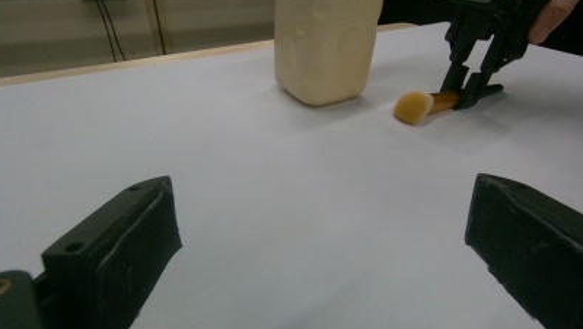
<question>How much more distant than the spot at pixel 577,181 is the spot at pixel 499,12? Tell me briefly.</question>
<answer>My estimate is 40 mm.</answer>
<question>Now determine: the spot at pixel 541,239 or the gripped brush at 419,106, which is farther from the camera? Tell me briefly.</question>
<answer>the gripped brush at 419,106</answer>
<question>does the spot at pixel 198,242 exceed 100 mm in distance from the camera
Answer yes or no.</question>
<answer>yes</answer>
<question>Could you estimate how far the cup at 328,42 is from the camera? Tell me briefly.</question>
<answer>It's about 278 mm away.</answer>
